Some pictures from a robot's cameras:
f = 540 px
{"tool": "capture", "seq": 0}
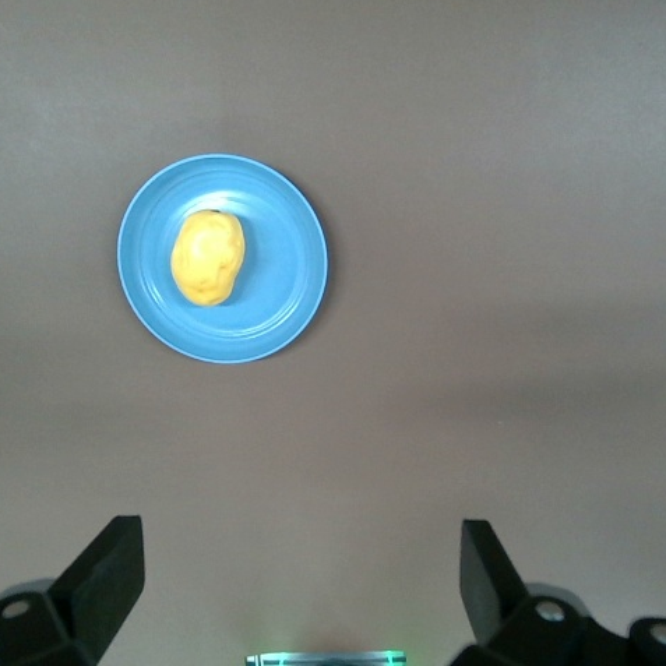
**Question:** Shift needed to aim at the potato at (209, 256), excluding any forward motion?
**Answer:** Just 10.5 cm to the left and 9.1 cm up.

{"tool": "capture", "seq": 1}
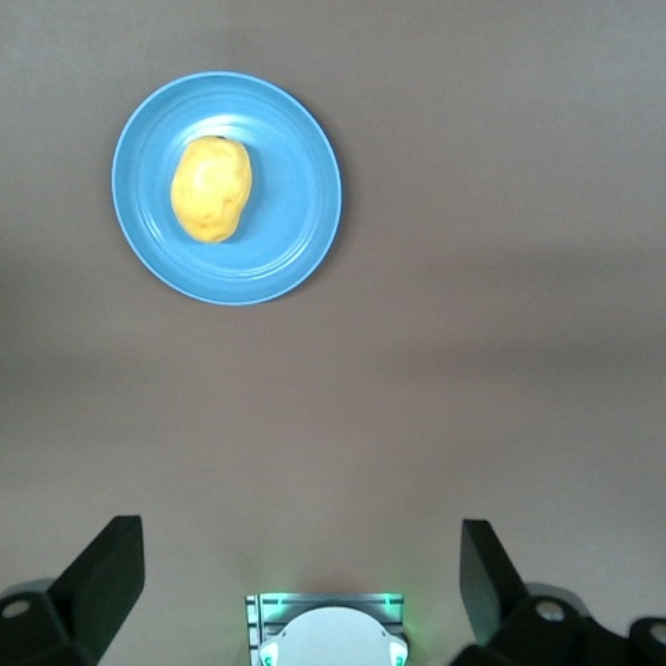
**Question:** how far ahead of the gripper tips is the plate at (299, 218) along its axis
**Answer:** About 35.1 cm along the axis.

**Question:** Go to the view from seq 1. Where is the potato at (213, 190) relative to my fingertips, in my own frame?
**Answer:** You'd move 9.3 cm to the left, 14.3 cm up and 29.8 cm forward.

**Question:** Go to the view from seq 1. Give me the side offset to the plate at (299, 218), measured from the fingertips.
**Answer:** About 2.6 cm to the left.

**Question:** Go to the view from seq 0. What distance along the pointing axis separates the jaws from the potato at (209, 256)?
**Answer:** 33.6 cm more.

